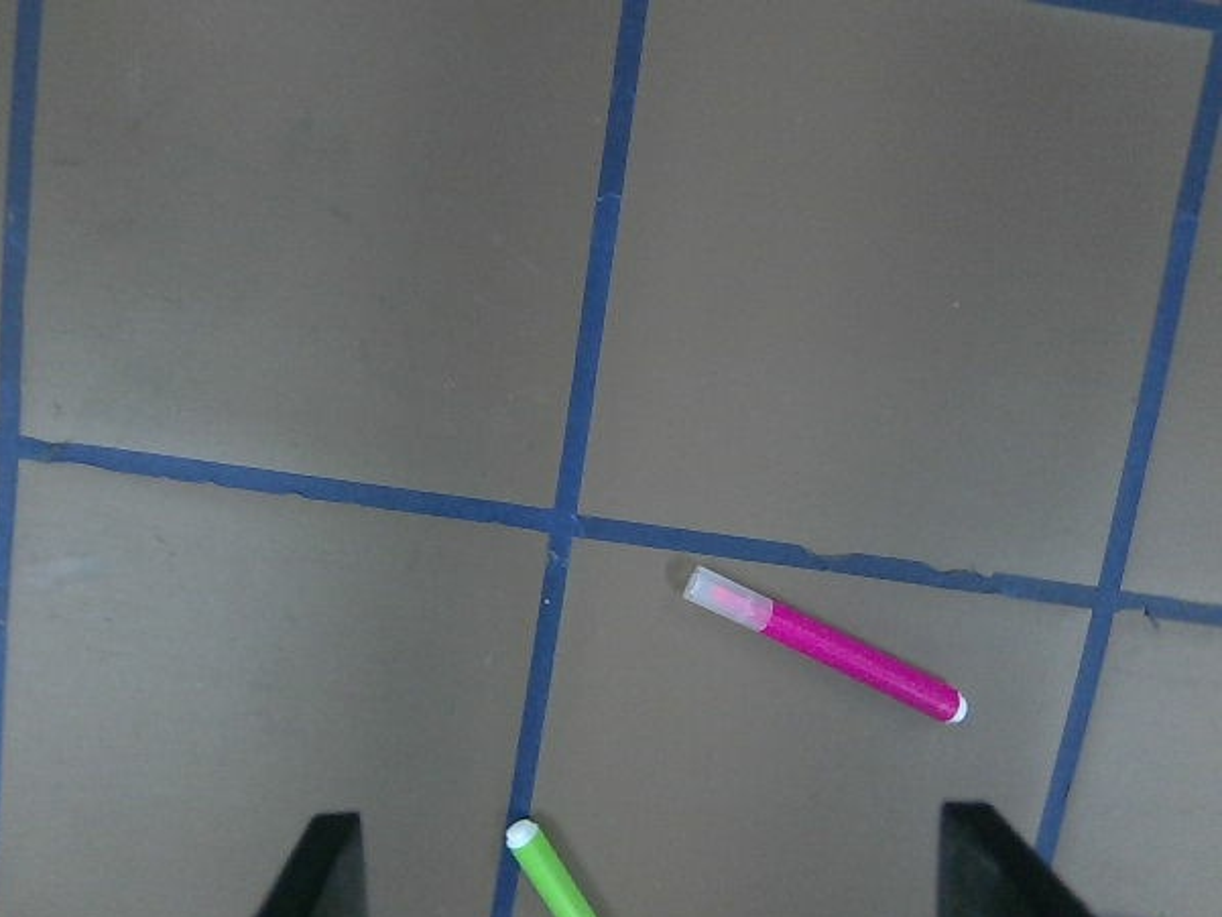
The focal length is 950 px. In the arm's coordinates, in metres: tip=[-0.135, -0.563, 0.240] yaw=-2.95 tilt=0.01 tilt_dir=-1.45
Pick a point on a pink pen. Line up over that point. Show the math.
Pink pen: pixel (785, 625)
Spot straight below the gripper: (604, 564)
Error right in the image ≈ 0.075 m
Error up in the image ≈ -0.026 m
Image right, in the arm's axes = (cos(yaw), sin(yaw)) = (cos(-2.95), sin(-2.95)) = (-0.982, -0.190)
Image up, in the arm's axes = (-sin(yaw), cos(yaw)) = (0.190, -0.982)
Move = error right × image right + error up × image up = 0.075 × (-0.982, -0.190) + (-0.026) × (0.190, -0.982) = (-0.079, 0.011) m
Goal = tip + move = (-0.135, -0.563) + (-0.079, 0.011) = (-0.214, -0.552) m
Distance to move = √((-0.079)² + 0.011²) = 0.080 m
Lined up to begin with (within 0.02 m)? 0.080 ≥ 0.02, so no
